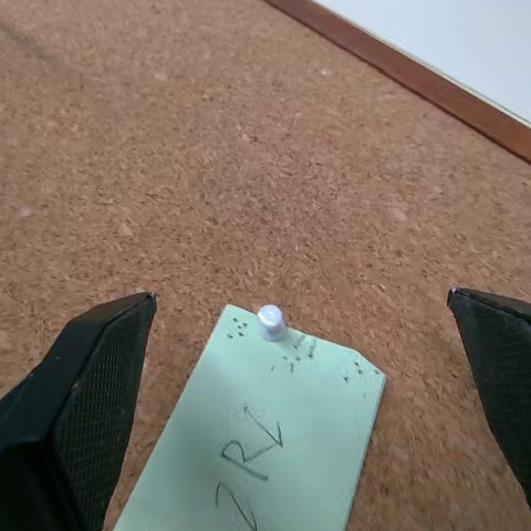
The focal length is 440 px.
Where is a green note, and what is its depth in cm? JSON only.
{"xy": [261, 445], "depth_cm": 11.3}
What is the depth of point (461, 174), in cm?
17.0
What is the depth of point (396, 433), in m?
0.12
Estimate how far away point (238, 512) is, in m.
0.10
